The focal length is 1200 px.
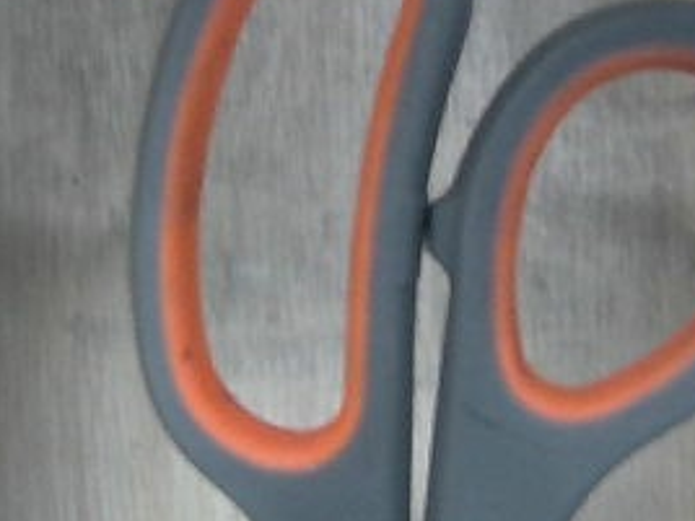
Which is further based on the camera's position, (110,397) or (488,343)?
(110,397)

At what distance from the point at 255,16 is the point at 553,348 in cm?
8.6

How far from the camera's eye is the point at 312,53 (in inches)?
8.78

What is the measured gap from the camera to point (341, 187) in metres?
0.227

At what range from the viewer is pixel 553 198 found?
0.231 m

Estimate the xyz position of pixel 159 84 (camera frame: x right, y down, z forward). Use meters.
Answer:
(-0.023, -0.022, 0.148)

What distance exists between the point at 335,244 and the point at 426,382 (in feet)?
0.104

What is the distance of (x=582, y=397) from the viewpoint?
0.468 ft

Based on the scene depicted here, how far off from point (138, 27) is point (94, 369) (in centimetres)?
6.5

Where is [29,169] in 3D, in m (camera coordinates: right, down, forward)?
(-0.059, -0.017, 0.223)

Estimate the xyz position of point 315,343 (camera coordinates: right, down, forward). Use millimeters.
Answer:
(-6, 16, 232)

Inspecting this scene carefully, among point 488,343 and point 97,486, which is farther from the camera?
point 97,486

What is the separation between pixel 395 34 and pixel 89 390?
0.115 meters

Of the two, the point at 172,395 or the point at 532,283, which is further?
the point at 532,283

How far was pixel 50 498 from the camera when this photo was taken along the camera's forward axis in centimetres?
23.2

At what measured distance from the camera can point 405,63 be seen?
141 mm

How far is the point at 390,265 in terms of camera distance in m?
0.143

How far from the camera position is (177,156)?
0.147 m

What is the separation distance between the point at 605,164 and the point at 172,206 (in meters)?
0.110

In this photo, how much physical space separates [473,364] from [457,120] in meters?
0.095

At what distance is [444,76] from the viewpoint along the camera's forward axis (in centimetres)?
14.1
